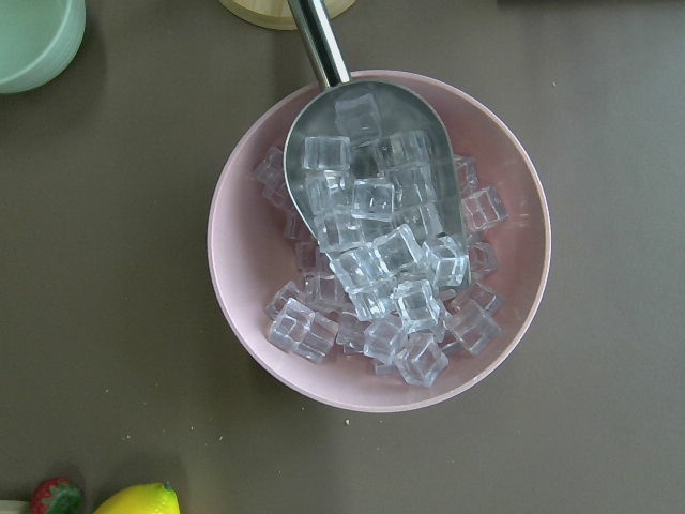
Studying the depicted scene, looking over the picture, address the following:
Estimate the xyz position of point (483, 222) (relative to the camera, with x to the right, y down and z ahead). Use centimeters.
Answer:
(9.3, -2.2, 32.9)

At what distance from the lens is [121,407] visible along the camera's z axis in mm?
387

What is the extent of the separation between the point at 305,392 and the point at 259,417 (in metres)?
0.115

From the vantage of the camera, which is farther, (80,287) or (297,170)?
(80,287)

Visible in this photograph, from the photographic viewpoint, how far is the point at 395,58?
0.390 meters

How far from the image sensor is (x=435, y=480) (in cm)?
37.2

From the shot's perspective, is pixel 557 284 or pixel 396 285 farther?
pixel 557 284

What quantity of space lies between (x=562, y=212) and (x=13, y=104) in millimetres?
447

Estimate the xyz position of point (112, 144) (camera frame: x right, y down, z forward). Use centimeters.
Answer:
(-18.6, -9.0, 39.7)

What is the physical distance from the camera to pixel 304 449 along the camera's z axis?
0.378m

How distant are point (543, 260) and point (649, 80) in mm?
205

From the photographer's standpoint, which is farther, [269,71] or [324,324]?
[269,71]

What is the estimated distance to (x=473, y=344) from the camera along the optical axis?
0.303 metres

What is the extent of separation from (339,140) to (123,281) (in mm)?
216

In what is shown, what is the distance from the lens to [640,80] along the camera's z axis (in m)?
0.379

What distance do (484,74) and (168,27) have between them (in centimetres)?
25.5

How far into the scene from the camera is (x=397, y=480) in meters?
0.374

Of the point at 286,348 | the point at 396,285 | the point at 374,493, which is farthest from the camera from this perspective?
the point at 374,493

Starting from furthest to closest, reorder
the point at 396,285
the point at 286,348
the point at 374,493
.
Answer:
the point at 374,493 > the point at 286,348 > the point at 396,285

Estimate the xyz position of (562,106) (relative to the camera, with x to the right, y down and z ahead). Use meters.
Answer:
(0.168, -0.115, 0.381)

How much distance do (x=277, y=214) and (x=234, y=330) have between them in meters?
0.100

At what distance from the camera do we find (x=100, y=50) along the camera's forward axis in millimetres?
402

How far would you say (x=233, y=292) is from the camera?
11.88 inches
